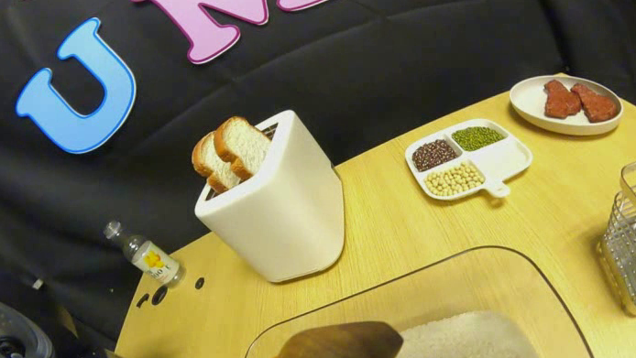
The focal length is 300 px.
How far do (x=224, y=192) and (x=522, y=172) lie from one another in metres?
0.385

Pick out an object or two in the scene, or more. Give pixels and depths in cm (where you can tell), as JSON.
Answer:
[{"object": "clear container", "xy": [570, 350]}, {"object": "small bottle", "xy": [148, 254], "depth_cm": 50.4}, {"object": "white toaster", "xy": [281, 212], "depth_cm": 31.1}]

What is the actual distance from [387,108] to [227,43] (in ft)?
1.189

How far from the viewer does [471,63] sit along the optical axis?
1.873 ft

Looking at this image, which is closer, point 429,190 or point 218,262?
point 429,190

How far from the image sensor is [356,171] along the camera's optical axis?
0.530 metres

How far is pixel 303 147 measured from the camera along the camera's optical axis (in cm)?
40.4

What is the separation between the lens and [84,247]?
70.0 cm

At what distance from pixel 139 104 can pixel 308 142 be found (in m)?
0.402

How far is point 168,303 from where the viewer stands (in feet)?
1.628

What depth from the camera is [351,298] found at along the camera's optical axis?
0.304m

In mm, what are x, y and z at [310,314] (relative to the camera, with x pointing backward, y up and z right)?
(-312, -180, -8)

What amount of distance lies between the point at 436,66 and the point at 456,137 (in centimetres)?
25.5

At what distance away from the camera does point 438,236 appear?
31.6 cm

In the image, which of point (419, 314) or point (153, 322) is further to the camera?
point (153, 322)

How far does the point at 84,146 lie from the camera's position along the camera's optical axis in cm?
53.8

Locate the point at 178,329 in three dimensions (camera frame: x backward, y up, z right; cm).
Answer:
(-40.9, -29.0, -24.9)

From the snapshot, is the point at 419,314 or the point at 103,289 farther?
the point at 103,289
